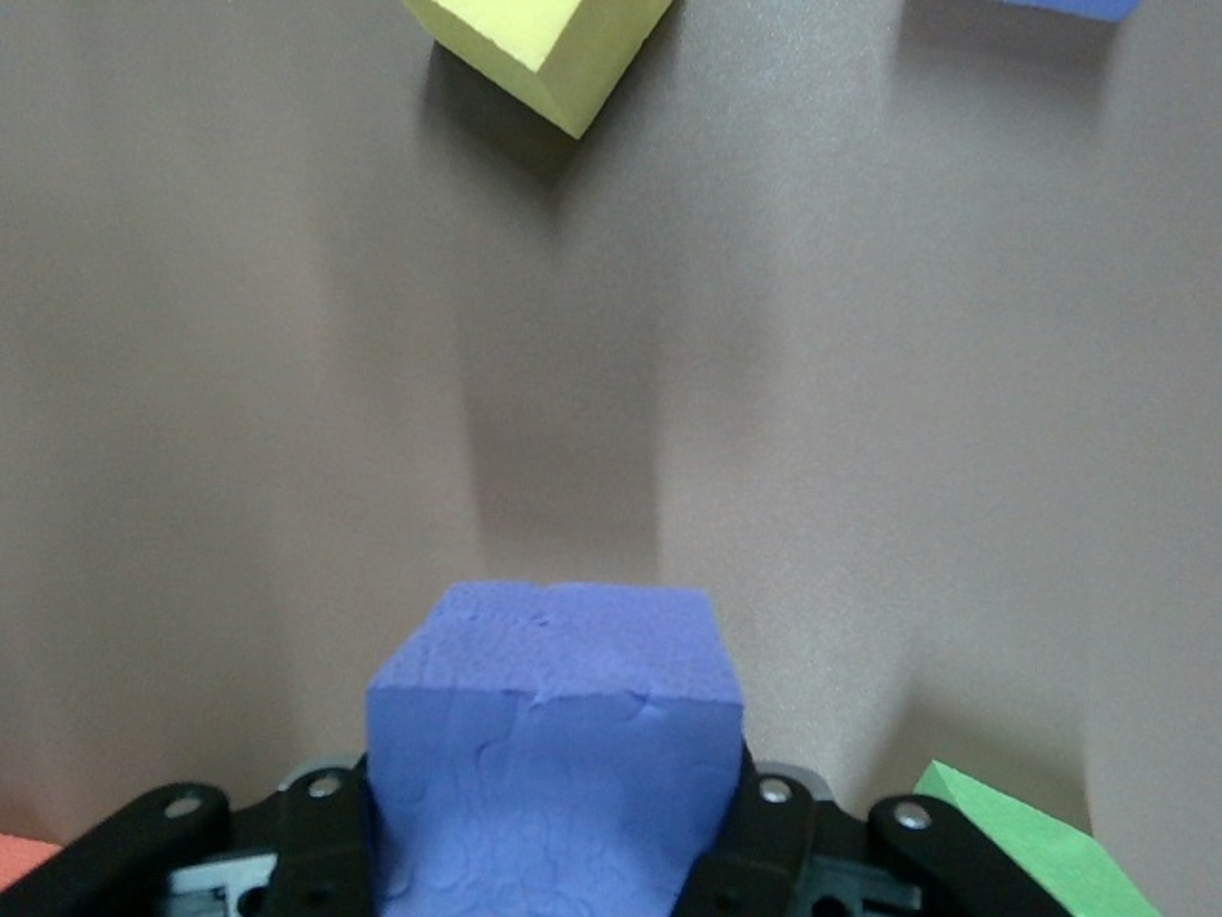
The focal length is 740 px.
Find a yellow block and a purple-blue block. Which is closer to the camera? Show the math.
Yellow block: at (558, 52), depth ≈ 18.6 cm
Purple-blue block: at (558, 725), depth ≈ 11.1 cm
Depths: 11.1 < 18.6
Closer to the camera: purple-blue block
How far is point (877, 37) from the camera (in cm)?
22.5
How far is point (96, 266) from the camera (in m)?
0.267
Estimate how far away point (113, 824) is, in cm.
10.4
